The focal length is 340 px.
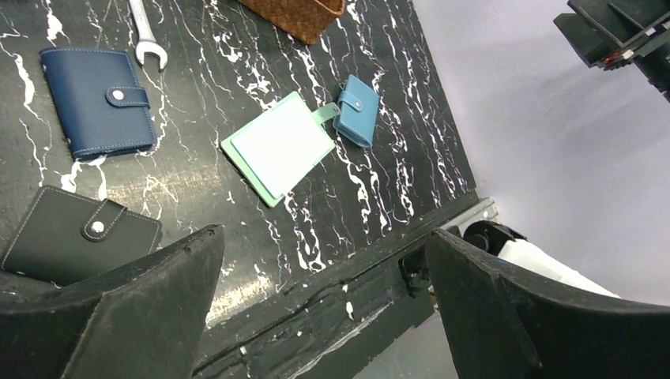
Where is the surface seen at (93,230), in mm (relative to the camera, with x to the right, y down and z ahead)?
(-210, 33, 302)

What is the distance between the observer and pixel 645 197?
620 millimetres

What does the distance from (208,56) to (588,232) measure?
0.78 meters

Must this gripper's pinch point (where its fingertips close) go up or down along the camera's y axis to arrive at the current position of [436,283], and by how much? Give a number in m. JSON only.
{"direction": "down", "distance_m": 0.019}

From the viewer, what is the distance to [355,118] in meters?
0.55

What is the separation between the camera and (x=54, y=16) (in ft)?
1.11

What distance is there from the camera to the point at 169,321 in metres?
0.10

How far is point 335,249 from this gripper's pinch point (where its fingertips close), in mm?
358

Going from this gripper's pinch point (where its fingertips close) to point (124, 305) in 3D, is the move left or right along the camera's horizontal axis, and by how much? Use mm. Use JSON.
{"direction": "left", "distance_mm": 45}

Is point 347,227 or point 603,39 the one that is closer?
point 603,39

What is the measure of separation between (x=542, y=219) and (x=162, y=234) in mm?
763

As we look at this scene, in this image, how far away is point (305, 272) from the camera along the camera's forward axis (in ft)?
1.51

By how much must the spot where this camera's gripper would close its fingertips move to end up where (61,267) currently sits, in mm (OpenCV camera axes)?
(-226, 46, 139)

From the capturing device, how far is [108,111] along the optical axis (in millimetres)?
334

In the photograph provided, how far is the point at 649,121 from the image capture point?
1.930 feet

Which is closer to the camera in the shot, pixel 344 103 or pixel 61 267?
pixel 61 267

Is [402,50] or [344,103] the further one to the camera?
[402,50]

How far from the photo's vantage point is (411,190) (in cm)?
64.4

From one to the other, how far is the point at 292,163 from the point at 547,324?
1.388ft

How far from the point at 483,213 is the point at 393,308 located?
0.38 metres

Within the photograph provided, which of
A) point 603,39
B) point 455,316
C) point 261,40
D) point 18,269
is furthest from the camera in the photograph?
point 261,40

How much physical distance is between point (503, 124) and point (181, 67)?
666mm

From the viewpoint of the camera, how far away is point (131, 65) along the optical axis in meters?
0.36

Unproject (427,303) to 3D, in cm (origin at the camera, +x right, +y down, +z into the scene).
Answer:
(17.6, 19.6, 60.3)

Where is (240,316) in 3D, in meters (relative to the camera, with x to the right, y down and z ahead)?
(-0.102, 0.143, 0.395)

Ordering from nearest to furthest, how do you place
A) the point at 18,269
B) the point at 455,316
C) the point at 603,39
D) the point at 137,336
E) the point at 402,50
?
1. the point at 137,336
2. the point at 455,316
3. the point at 18,269
4. the point at 603,39
5. the point at 402,50

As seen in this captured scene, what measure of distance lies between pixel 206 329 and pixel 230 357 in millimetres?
44
